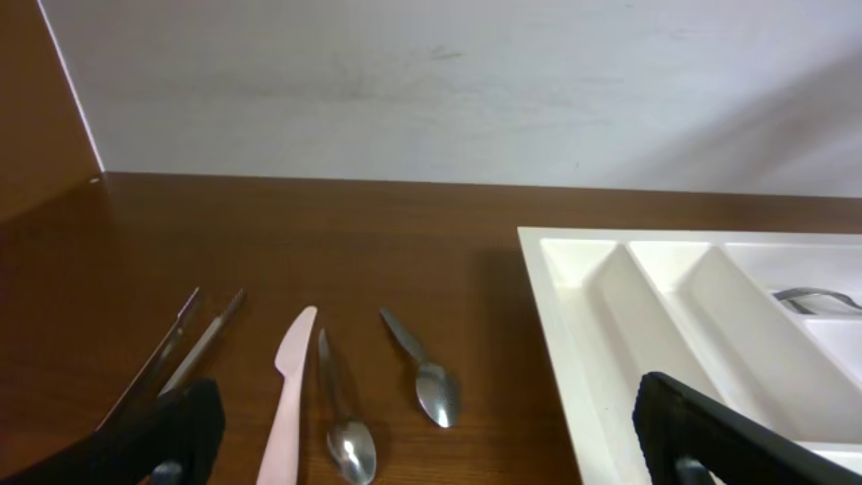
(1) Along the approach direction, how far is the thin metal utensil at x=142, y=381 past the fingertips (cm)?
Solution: About 16.3 cm
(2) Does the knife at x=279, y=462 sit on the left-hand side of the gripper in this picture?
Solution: Yes
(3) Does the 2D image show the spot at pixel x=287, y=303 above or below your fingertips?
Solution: Above
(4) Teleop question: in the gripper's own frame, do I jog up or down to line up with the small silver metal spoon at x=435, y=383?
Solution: Down
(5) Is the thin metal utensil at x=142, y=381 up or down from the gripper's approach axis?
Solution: Down
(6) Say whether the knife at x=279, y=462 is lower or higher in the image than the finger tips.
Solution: Lower
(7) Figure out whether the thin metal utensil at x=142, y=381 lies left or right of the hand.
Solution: Left
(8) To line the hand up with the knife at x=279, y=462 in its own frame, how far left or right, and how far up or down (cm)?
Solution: Left: 9.0 cm, then down: 15.8 cm
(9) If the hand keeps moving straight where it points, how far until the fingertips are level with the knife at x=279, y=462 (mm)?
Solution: About 103 mm
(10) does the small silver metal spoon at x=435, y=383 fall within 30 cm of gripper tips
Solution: Yes
